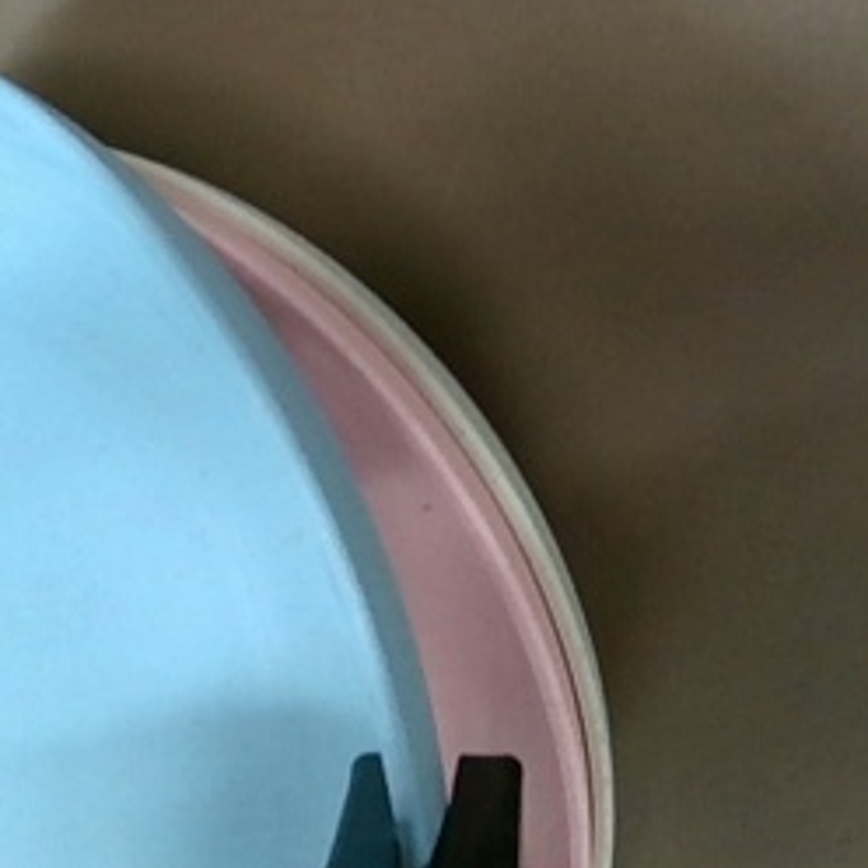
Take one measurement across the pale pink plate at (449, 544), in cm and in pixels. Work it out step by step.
True size ≈ 10.8 cm
Edges: (269, 217), (611, 863)
Size in the image = √((611 − 269)² + (863 − 217)²) = 731 px
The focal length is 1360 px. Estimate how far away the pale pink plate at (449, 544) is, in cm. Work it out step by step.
Depth = focal length × true size ÷ size in the image = 1360 × 10.8 ÷ 731 = 20.1 cm
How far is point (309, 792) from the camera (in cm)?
18.8
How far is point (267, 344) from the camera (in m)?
0.149
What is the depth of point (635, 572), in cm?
20.9
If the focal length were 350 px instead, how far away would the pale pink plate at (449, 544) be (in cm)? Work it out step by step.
Depth = focal length × true size ÷ size in the image = 350 × 10.8 ÷ 731 = 5.2 cm
